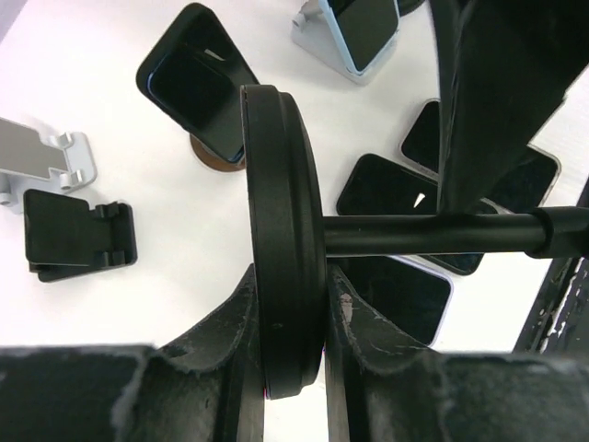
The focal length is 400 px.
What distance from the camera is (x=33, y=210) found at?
1.159ft

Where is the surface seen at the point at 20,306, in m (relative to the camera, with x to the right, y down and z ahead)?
(-0.307, 0.096, 0.448)

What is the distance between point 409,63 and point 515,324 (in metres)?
0.290

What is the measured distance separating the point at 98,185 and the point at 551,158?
1.593ft

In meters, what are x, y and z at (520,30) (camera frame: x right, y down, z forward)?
(0.072, -0.061, 0.124)

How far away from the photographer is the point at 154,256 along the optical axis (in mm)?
436

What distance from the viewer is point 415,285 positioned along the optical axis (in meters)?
0.380

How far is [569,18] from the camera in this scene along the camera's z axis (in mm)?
127

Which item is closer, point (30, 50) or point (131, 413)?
point (131, 413)

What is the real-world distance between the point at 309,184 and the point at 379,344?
5.2cm

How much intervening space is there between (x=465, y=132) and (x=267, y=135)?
7.5 cm

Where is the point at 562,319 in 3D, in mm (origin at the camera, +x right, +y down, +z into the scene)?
(253, 93, 366)

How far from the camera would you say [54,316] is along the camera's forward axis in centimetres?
44.0

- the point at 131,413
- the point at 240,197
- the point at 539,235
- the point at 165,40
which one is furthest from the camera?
the point at 240,197

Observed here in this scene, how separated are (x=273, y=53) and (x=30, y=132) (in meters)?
0.277

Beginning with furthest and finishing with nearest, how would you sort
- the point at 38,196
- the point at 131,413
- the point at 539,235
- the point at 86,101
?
1. the point at 86,101
2. the point at 38,196
3. the point at 539,235
4. the point at 131,413

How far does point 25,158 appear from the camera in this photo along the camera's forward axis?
15.96 inches

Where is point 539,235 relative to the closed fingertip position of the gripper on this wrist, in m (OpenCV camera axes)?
(0.100, -0.013, 0.011)

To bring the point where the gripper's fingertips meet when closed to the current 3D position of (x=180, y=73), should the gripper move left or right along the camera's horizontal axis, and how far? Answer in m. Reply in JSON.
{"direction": "left", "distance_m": 0.081}

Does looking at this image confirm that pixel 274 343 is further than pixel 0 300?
No

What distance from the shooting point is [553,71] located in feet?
0.452

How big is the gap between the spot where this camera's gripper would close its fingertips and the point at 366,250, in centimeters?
2.8

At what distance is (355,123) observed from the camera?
428 mm

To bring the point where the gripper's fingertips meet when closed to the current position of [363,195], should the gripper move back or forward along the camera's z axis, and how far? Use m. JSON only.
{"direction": "forward", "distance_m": 0.256}

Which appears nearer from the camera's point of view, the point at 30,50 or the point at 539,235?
the point at 539,235

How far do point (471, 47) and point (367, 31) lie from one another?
0.947 feet

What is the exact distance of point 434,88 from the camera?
0.423 metres
